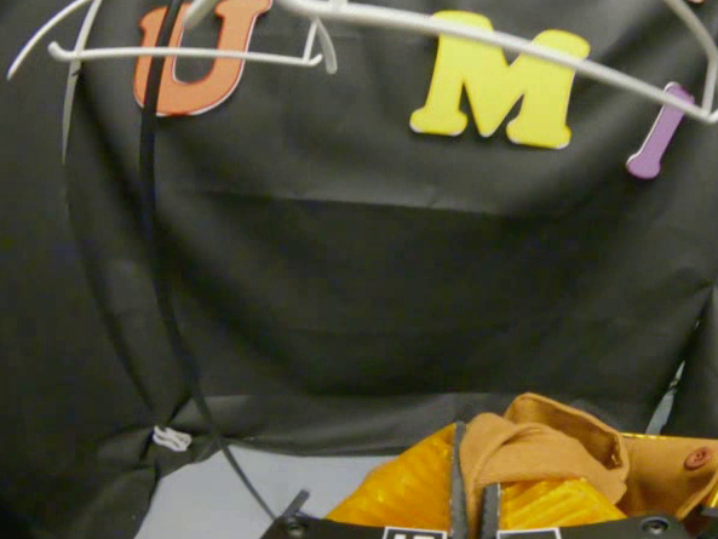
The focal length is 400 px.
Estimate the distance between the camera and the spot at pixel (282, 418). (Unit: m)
about 1.081 m
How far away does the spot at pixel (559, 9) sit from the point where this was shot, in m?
about 0.518 m
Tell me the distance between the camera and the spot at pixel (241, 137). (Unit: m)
about 0.687 m
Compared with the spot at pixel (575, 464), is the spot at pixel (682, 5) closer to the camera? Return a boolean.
false
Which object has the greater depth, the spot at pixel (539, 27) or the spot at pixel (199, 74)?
the spot at pixel (199, 74)
